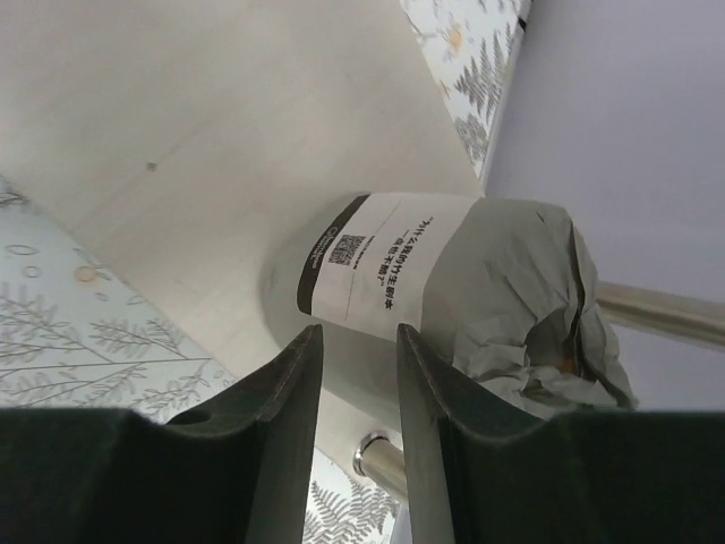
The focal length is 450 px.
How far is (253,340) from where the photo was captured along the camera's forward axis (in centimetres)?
22.0

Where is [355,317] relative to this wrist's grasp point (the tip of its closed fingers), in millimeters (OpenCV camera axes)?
(-2, -3, 23)

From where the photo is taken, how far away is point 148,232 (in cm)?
18.2

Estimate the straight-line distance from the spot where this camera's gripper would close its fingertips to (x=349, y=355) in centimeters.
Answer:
3.1

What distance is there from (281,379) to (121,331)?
0.19m

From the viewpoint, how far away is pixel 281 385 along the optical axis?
0.09m

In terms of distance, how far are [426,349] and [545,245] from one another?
0.08 metres

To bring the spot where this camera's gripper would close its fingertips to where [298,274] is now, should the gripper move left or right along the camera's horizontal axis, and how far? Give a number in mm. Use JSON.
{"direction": "left", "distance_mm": 28}

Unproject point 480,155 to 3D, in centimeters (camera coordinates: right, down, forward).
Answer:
(10.6, -10.9, 40.1)

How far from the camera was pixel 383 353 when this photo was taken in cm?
16.5

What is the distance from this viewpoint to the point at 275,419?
0.235 ft

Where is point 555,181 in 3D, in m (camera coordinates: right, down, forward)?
(0.172, -0.085, 0.396)

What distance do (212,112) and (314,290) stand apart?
0.09 metres

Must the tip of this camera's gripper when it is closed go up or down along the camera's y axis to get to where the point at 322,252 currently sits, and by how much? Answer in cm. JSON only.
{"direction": "up", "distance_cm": 3.0}

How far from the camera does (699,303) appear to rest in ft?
0.78

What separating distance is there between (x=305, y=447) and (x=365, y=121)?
7.18 inches

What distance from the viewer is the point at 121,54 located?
164 millimetres

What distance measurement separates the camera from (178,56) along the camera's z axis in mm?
176

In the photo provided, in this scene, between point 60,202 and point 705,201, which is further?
point 705,201

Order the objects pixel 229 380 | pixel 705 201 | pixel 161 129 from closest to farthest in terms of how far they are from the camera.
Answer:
pixel 161 129 < pixel 229 380 < pixel 705 201

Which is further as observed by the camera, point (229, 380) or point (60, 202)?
point (229, 380)

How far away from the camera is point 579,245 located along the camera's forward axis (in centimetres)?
17.7

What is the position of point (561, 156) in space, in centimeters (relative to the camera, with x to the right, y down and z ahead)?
(17.7, -10.7, 39.5)

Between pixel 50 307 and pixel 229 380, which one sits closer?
pixel 50 307

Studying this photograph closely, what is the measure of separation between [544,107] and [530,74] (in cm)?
4.2

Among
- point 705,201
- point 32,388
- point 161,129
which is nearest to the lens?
point 161,129

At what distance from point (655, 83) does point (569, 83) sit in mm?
72
